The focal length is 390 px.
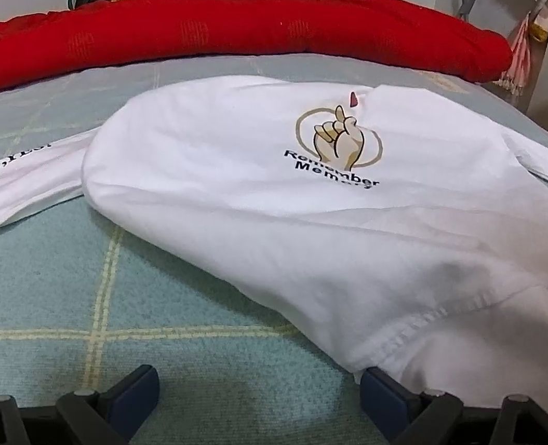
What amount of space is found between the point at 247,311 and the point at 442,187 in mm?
195

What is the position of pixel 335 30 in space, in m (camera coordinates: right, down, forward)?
(0.122, -0.388, 0.699)

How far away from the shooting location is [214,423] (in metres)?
0.14

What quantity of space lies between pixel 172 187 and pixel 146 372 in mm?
124

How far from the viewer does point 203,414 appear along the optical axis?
140 mm

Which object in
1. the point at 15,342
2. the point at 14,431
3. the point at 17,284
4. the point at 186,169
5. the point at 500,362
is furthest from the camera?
the point at 186,169

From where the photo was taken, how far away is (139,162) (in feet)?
0.72

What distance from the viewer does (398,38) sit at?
73.5 centimetres

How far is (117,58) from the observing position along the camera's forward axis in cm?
59.9

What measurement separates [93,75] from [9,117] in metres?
0.19

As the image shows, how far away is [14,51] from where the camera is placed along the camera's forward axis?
1.751 ft

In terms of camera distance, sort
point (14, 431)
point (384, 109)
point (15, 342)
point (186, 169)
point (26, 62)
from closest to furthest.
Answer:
point (14, 431)
point (15, 342)
point (186, 169)
point (384, 109)
point (26, 62)

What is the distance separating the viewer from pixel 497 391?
0.373 ft

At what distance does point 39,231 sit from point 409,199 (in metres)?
0.26

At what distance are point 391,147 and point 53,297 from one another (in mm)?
278

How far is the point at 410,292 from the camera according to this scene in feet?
0.43

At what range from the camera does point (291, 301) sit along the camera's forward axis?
14.7 cm

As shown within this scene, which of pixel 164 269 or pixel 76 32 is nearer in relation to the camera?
pixel 164 269

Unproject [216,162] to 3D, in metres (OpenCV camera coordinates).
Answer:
(-0.037, -0.040, 0.251)

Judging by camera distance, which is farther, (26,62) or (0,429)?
(26,62)

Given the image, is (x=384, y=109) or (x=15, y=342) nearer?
(x=15, y=342)

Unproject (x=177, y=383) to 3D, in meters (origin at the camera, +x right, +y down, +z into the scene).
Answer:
(-0.041, 0.068, 0.150)

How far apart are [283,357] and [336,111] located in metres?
0.23
